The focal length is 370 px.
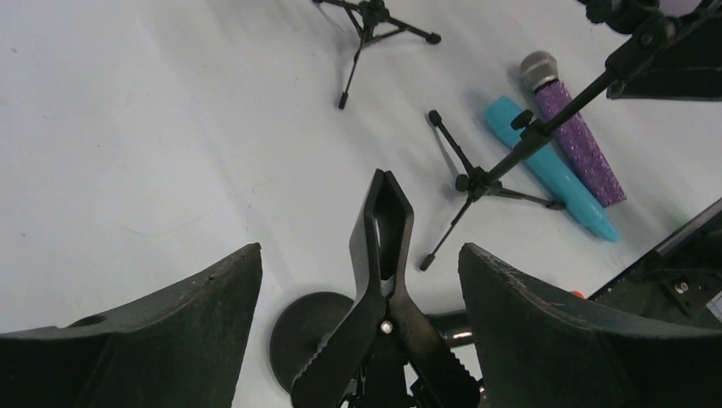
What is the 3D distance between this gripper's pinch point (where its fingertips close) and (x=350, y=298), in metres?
0.260

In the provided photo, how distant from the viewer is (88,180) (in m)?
0.398

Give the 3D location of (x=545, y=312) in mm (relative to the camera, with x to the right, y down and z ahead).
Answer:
(39, 23, 79)

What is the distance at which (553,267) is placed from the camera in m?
0.454

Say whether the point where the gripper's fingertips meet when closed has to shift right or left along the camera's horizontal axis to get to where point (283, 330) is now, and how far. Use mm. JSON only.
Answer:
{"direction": "left", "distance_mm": 80}

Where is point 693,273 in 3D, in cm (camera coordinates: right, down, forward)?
(42.5, 8.9, 46.8)

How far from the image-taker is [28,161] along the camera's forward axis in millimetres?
395

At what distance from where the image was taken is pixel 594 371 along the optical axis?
0.203 feet

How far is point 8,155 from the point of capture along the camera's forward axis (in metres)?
0.394

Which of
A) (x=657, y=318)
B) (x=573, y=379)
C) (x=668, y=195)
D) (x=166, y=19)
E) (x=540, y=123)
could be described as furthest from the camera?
(x=668, y=195)

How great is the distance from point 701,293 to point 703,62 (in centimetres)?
33.8

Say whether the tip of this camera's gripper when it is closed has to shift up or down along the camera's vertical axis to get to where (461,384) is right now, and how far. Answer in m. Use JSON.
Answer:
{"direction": "down", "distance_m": 0.032}

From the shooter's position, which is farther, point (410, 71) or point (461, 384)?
point (410, 71)

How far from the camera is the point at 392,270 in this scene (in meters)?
0.122

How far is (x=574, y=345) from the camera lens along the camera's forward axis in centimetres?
6.8

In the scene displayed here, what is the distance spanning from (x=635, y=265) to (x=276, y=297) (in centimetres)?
45.7

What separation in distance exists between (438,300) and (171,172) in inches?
13.33

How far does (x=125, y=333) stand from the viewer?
64 mm

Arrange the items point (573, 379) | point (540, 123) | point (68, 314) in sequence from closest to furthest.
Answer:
point (573, 379)
point (540, 123)
point (68, 314)

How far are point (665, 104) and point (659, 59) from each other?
38.1 centimetres

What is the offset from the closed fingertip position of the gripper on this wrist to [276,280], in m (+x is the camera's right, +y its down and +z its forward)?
(-0.093, 0.063, 0.246)

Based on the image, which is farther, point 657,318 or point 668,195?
point 668,195

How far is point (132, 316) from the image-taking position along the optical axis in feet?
0.250

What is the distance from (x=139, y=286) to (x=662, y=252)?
0.639 metres

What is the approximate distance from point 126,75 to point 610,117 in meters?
0.677

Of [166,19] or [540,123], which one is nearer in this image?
[540,123]

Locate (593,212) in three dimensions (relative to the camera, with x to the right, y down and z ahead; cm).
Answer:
(29.0, 1.0, 45.9)
